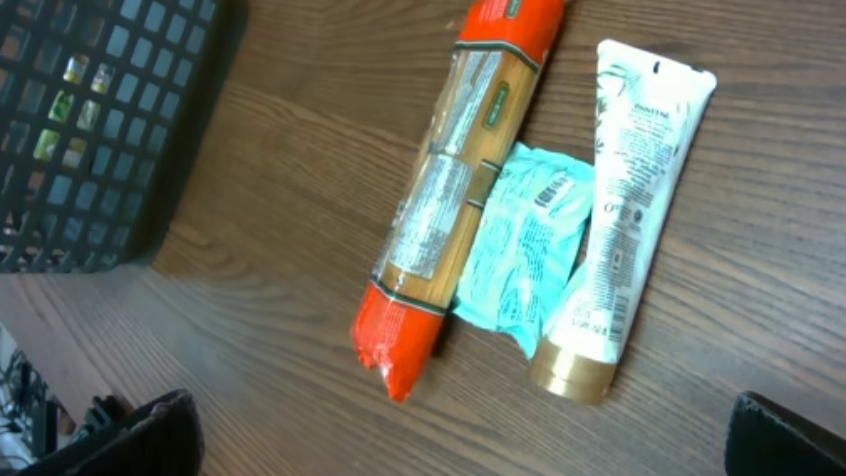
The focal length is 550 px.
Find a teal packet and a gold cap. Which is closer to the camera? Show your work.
Teal packet: at (538, 206), depth ≈ 34.8 cm
Gold cap: at (568, 374), depth ≈ 30.2 cm
Compare the depths: 30.2 < 34.8
Closer to the camera: gold cap
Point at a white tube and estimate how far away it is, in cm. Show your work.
Pixel: (654, 93)
Edge pixels: (549, 389), (660, 57)
Apparent size = sqrt((660 - 549)^2 + (389 - 57)^2) = 350 px
Real size ≈ 20.5 cm
Distance = focal length * real size / apparent size = 550 * 20.5 / 350 = 32.2 cm
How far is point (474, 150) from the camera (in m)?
0.359
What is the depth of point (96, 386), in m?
0.608
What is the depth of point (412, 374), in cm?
36.0
